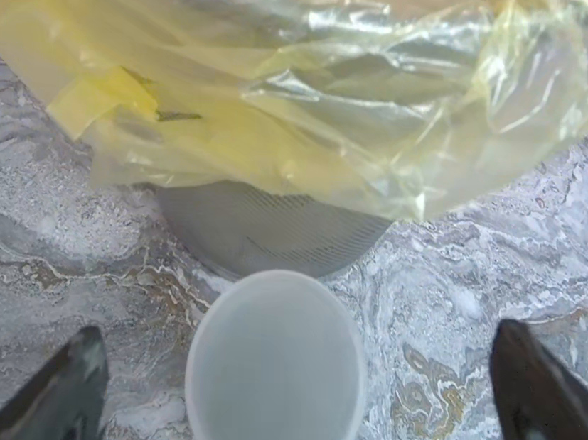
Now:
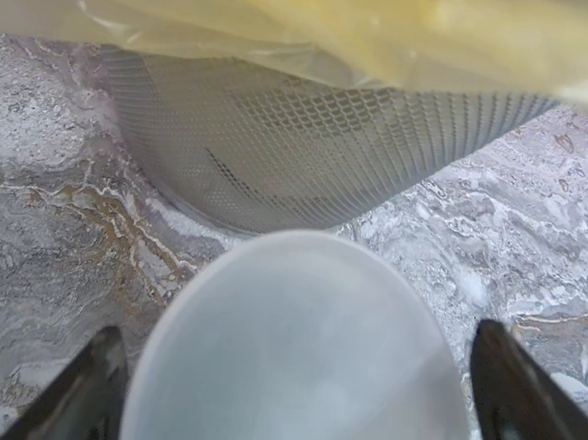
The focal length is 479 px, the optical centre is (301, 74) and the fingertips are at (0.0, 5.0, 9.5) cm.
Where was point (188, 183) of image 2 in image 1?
[222, 252]
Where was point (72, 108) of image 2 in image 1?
[128, 207]
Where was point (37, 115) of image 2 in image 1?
[102, 218]
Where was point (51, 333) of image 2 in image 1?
[135, 385]
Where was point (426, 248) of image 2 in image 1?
[424, 276]
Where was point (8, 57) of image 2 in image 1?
[76, 176]
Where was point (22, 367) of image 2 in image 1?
[117, 414]
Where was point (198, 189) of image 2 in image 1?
[230, 255]
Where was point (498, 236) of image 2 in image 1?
[485, 256]
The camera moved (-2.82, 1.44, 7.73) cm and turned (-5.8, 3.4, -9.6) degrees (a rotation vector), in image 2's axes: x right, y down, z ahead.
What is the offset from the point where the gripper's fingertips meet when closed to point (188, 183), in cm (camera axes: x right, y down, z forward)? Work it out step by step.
Same point in image 1: (222, 252)
Lens distortion: small, but non-square pixels can throw off triangulation
Depth ≈ 22.5 cm
Right of the camera ≈ -5.3 cm
Down from the camera ≈ 4.8 cm
From the fingertips = (right, down, depth) - fingertips = (-5.3, 4.8, 22.5) - (0.0, 5.0, 9.5) = (-5.3, -0.2, 13.0) cm
Between the fingers? no
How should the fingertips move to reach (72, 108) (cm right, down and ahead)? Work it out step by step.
Same point in image 1: (128, 207)
Lens distortion: small, but non-square pixels can throw off triangulation
Depth ≈ 26.9 cm
Right of the camera = (x - centre x) * depth / focal length = (72 - 301) * 26.9 / 479 = -12.9 cm
Down from the camera = (y - centre y) * depth / focal length = (108 - 74) * 26.9 / 479 = 1.9 cm
From the fingertips = (right, down, depth) - fingertips = (-12.9, 1.9, 26.9) - (0.0, 5.0, 9.5) = (-12.9, -3.1, 17.4) cm
Between the fingers? no
